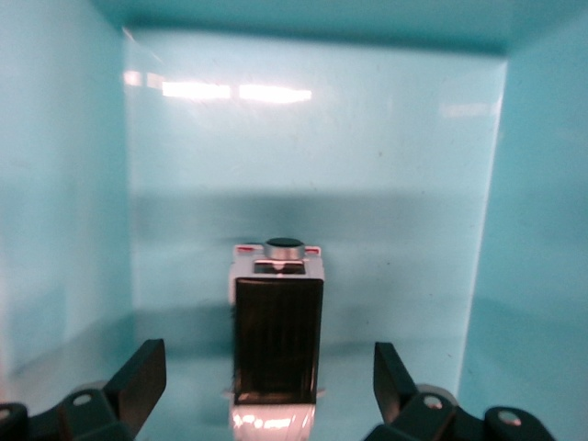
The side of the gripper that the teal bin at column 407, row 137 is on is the right.
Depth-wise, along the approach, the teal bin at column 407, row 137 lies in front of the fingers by 62 millimeters.
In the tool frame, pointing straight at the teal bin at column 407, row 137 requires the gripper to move up.
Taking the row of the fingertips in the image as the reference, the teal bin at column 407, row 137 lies above it.
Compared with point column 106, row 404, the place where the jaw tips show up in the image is higher.
